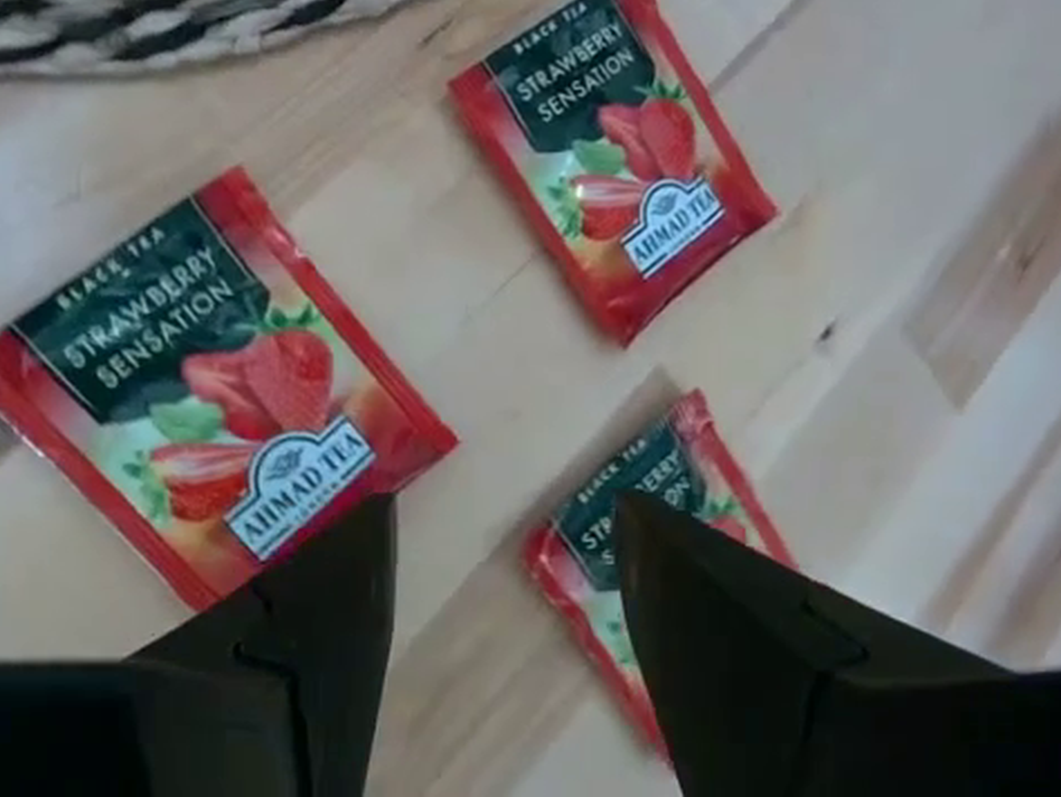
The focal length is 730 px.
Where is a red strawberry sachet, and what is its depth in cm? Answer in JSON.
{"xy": [195, 379], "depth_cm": 14.5}
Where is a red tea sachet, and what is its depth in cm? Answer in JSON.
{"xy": [677, 464], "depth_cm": 18.7}
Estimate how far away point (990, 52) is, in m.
0.24
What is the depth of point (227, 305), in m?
0.15
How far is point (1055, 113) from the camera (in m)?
0.25
